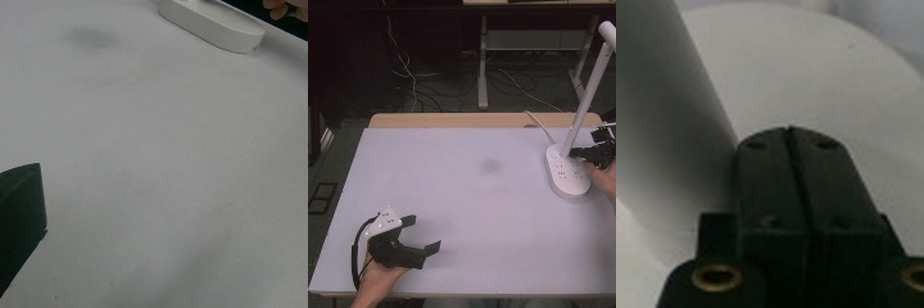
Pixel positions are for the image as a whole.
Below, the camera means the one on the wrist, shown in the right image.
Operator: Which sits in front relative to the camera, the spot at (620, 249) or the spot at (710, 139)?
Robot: the spot at (710, 139)
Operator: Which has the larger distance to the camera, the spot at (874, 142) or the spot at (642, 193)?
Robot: the spot at (874, 142)
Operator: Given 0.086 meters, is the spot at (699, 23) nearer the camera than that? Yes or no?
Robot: no
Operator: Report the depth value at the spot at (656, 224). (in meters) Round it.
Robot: approximately 0.09 meters
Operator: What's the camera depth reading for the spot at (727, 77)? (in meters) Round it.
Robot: approximately 0.14 meters
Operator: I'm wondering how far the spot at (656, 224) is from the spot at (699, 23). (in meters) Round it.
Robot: approximately 0.07 meters
